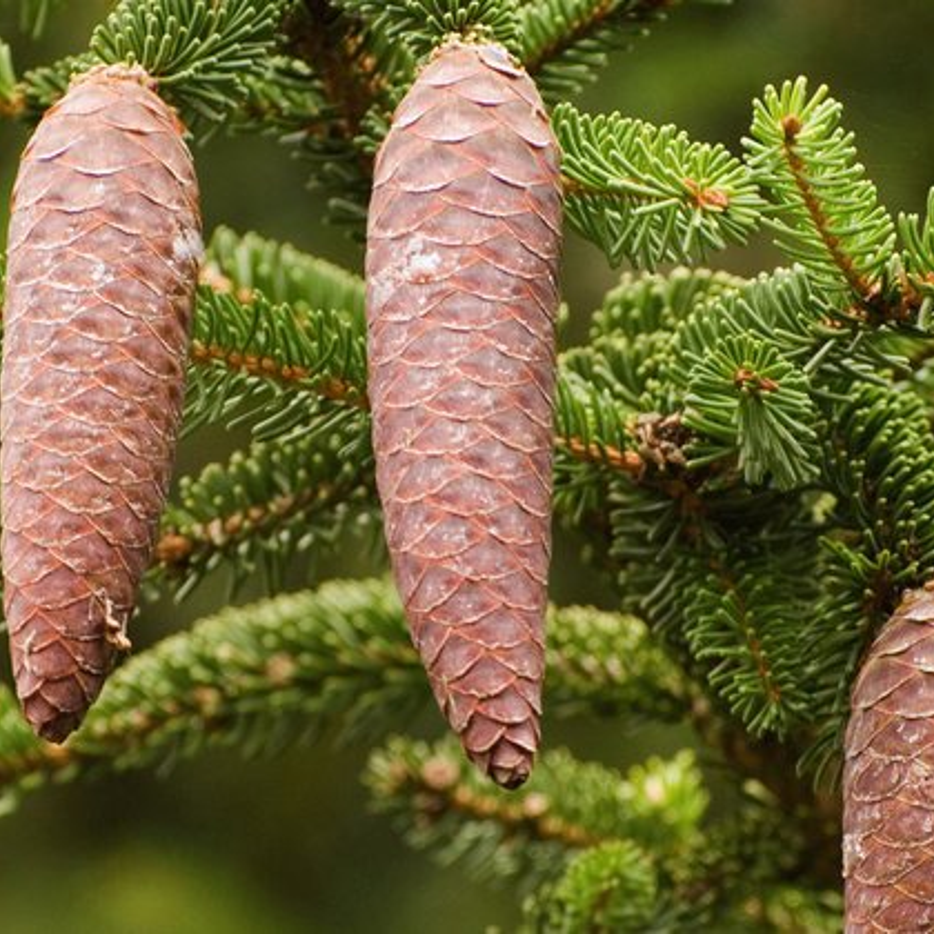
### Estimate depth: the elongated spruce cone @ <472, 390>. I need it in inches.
roughly 22 in

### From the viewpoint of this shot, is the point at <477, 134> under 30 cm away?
no

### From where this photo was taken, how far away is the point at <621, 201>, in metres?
roughly 0.60 m

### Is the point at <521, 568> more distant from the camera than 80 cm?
no

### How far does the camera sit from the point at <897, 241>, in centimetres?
roughly 60 cm

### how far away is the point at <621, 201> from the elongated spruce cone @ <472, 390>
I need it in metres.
roughly 0.07 m

